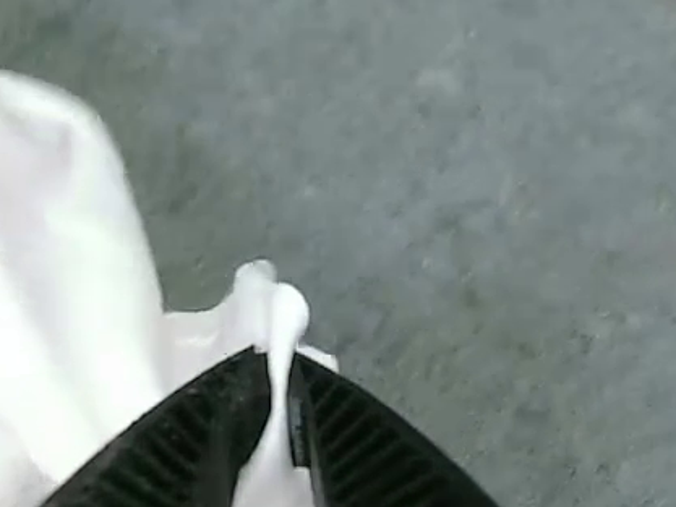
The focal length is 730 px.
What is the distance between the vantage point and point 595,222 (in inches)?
12.52

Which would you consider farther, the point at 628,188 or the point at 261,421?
the point at 628,188

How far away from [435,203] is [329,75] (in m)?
0.063

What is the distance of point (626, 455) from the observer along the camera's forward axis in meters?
0.330

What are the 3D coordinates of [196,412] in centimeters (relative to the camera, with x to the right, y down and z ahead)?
(-2.3, 2.5, 11.5)

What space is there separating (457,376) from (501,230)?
6.1cm

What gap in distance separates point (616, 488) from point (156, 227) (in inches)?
9.08

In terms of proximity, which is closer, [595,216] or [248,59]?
[248,59]

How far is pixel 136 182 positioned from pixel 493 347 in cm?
15.4

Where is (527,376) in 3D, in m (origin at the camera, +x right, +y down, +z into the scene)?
(0.078, 0.051, 0.307)

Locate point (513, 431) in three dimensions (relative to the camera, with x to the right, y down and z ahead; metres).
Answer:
(0.072, 0.074, 0.305)

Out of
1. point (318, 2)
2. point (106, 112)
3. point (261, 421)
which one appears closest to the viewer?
point (261, 421)

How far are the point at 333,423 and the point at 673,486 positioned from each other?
0.931 ft

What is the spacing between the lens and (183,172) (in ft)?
0.823

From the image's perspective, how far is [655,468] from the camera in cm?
33.7

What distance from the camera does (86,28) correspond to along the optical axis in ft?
0.785

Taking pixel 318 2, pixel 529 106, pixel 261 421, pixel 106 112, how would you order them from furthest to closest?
pixel 529 106, pixel 318 2, pixel 106 112, pixel 261 421

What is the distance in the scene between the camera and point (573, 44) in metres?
0.312

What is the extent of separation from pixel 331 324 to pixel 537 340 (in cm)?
9.3

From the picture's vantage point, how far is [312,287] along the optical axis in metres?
0.268

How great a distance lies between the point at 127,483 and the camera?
0.097m

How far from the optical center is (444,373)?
0.291 m

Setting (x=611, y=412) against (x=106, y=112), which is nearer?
(x=106, y=112)
